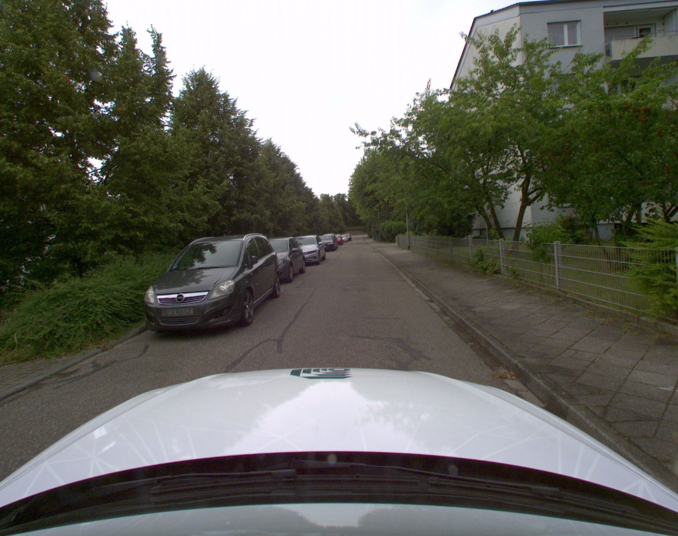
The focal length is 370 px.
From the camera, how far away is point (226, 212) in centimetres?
1820

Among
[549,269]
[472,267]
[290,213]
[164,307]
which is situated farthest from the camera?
[290,213]

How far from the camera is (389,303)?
7.83m

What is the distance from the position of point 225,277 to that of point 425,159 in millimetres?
9863

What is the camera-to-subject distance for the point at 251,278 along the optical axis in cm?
667

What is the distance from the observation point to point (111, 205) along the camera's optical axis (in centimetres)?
798

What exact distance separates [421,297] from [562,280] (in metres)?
2.72

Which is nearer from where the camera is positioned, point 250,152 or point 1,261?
point 1,261

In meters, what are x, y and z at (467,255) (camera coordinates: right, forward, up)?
(4.16, 12.32, 0.43)

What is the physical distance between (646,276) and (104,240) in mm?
9979

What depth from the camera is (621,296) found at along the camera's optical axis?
575cm

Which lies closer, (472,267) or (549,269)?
(549,269)

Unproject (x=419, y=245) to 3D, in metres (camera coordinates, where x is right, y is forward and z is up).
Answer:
(4.61, 21.58, 1.34)

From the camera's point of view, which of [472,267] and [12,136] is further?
[472,267]

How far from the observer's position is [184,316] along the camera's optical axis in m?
5.54

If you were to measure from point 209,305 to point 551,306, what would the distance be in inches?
218

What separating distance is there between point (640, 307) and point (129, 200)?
11636 millimetres

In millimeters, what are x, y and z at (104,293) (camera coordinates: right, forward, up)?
(-4244, 6405, -453)

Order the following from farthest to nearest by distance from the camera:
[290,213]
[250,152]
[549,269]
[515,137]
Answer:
[290,213] → [250,152] → [515,137] → [549,269]

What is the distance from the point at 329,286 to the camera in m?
10.3

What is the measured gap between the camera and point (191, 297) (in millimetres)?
5710

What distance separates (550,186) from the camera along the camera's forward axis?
9.50m

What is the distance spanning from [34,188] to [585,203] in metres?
12.5
